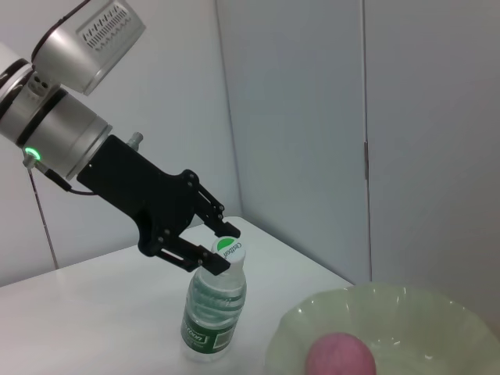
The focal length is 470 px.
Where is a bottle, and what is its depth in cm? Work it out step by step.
Position in the image: (212, 308)
Edges: (187, 290), (243, 306)
Apparent size = √((243 - 187)² + (306 - 290)²) = 58 px
Actual size ≈ 5.9 cm
Distance from the camera = focal length × actual size / apparent size = 470 × 5.9 / 58 = 47.8 cm
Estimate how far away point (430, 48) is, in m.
0.447
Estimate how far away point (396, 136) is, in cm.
51.3
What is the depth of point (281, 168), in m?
0.755
